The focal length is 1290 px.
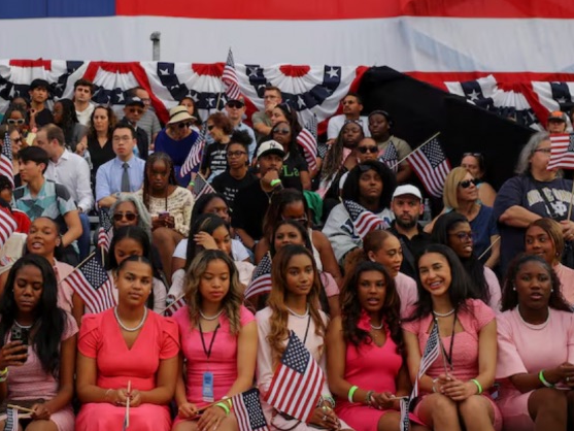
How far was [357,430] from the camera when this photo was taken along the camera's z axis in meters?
6.30

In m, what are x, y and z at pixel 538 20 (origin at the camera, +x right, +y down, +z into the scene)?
(3.01, -2.35, 15.72)

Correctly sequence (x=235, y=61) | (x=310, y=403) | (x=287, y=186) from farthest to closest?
(x=235, y=61) → (x=287, y=186) → (x=310, y=403)

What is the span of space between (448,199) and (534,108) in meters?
5.46

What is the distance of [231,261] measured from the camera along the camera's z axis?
6.56 m

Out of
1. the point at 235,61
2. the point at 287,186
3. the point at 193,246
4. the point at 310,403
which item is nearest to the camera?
the point at 310,403

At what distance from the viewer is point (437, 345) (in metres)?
6.43

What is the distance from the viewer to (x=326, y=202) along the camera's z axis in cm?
985

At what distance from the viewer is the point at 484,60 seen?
15.5 meters

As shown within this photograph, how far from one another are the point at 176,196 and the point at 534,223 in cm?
256

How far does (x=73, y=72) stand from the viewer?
13413mm

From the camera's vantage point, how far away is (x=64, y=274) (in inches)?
278

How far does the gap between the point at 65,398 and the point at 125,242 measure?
3.34ft

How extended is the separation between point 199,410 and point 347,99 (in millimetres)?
6957

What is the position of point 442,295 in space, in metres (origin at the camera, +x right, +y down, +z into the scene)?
(0.78, 0.40, 6.64)

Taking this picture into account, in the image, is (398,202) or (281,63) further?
(281,63)

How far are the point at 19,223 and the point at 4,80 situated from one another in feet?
17.8

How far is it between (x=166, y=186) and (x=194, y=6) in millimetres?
6553

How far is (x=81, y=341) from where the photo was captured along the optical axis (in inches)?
247

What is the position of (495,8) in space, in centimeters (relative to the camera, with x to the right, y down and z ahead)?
(249, -248, 1565)

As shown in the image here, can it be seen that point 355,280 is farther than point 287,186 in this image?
No

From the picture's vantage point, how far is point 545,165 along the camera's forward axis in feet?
28.5

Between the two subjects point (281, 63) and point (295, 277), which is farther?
point (281, 63)
